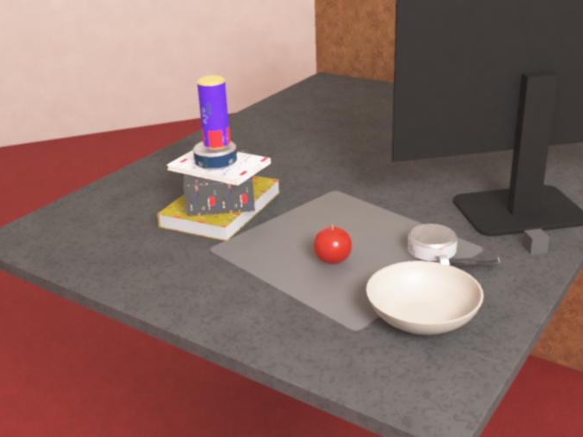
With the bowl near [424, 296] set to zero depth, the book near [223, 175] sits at 0.21 meters.
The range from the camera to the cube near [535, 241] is 1.28 meters.
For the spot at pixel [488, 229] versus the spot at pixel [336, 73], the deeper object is the spot at pixel [336, 73].
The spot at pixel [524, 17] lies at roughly 1.25 meters from the camera.
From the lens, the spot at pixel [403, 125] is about 1.31 meters away.
